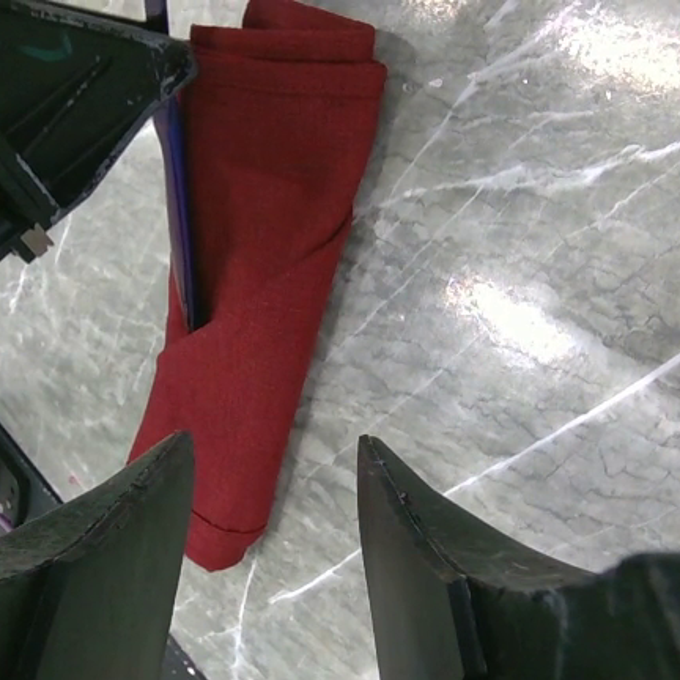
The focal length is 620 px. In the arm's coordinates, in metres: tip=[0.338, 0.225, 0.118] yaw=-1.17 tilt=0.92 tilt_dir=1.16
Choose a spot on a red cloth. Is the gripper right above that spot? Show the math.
Red cloth: pixel (284, 98)
Going straight down, the gripper lands at: (474, 369)
Gap right in the picture: about -0.064 m
Gap up in the picture: about 0.095 m
Picture right, in the arm's axes = (cos(yaw), sin(yaw)) = (cos(-1.17), sin(-1.17)) = (0.390, -0.921)
Picture up, in the arm's axes = (-sin(yaw), cos(yaw)) = (0.921, 0.390)
Move = gap right * picture right + gap up * picture up = -0.064 * (0.390, -0.921) + 0.095 * (0.921, 0.390) = (0.063, 0.096) m
New position = tip + move = (0.338, 0.225) + (0.063, 0.096) = (0.401, 0.321) m
Distance to move = sqrt(0.063^2 + 0.096^2) = 0.115 m
Lined up (within 0.02 m)? 0.115 >= 0.02, so no
